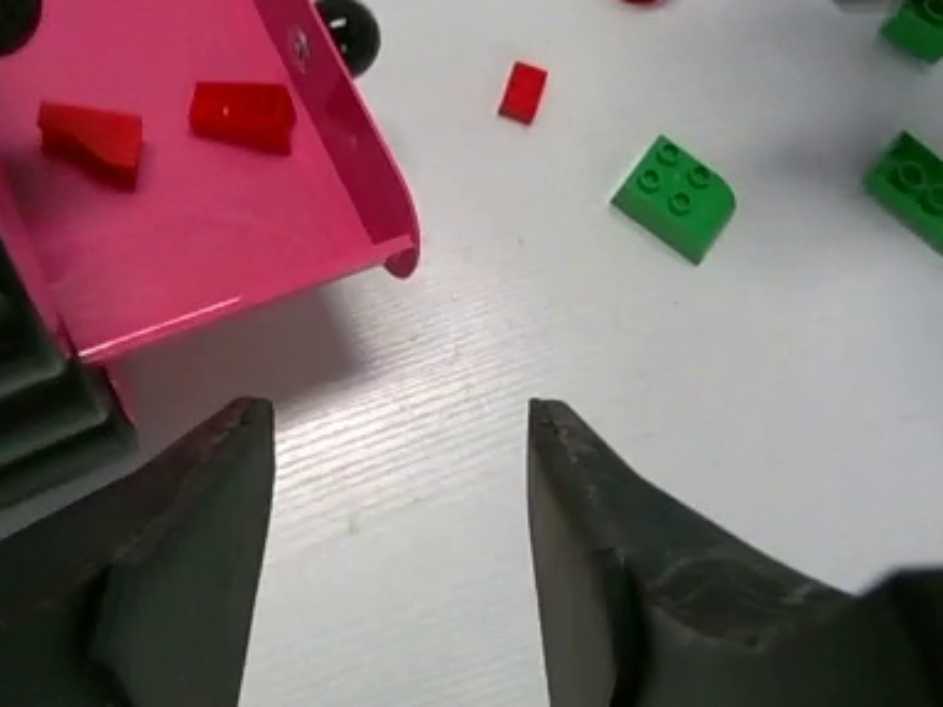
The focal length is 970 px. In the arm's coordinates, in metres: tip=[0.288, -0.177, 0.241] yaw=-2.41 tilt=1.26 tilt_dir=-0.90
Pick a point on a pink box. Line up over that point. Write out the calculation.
Pink box: pixel (180, 229)
Going straight down, the gripper lands at: (319, 576)
Error right in the picture ~ -0.054 m
Error up in the picture ~ 0.103 m
Picture right, in the arm's axes = (cos(yaw), sin(yaw)) = (cos(-2.41), sin(-2.41)) = (-0.744, -0.668)
Picture up, in the arm's axes = (-sin(yaw), cos(yaw)) = (0.668, -0.744)
Move = error right * picture right + error up * picture up = -0.054 * (-0.744, -0.668) + 0.103 * (0.668, -0.744) = (0.109, -0.041) m
New position = tip + move = (0.288, -0.177) + (0.109, -0.041) = (0.397, -0.218) m
Distance to move = sqrt(0.109**2 + (-0.041)**2) = 0.116 m
Already lined up (within 0.02 m)? 0.116 >= 0.02, so no
